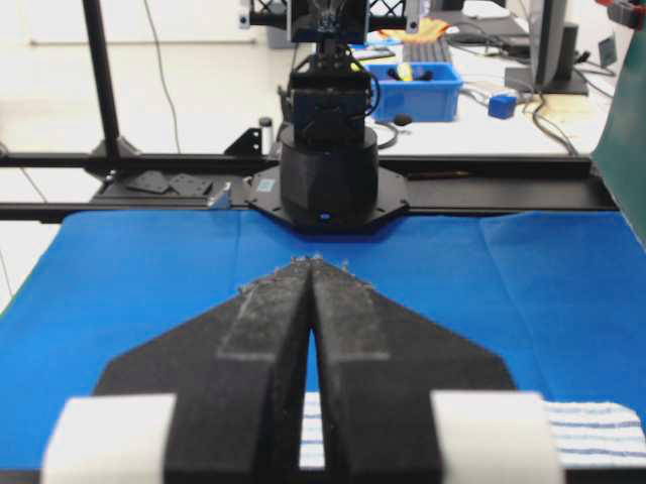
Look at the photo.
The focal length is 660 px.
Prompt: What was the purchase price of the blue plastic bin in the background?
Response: The purchase price of the bin cannot be determined from the photo.

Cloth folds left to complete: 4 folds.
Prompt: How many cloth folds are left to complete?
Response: There are 4 folds left to complete.

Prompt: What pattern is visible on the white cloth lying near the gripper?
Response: Thin parallel stripes

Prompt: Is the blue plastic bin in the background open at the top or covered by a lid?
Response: The blue plastic bin is open at the top.

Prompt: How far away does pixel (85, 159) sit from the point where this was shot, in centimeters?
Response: 93.9 centimetres

